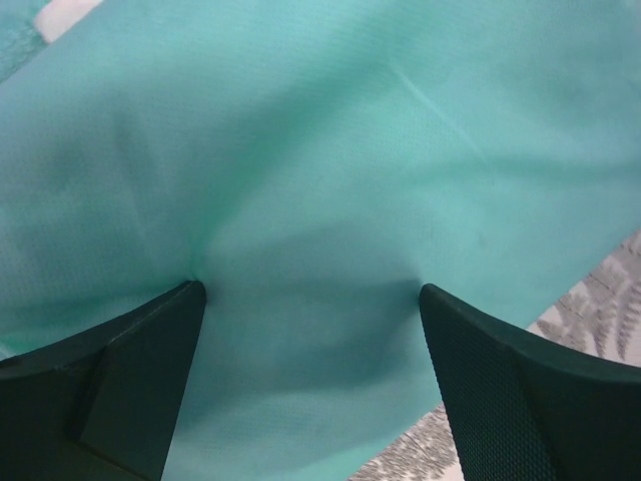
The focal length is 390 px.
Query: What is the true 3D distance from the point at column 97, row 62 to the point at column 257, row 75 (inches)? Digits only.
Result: 1.9
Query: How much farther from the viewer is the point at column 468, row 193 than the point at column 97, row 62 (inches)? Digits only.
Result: 1.6
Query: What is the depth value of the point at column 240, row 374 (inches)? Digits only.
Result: 6.2
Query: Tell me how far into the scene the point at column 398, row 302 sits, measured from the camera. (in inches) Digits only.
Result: 6.4
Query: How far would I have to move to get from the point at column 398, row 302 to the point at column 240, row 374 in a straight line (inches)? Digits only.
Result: 2.8
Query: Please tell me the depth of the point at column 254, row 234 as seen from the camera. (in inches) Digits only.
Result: 5.7
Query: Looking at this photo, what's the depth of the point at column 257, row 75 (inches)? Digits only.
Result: 5.0
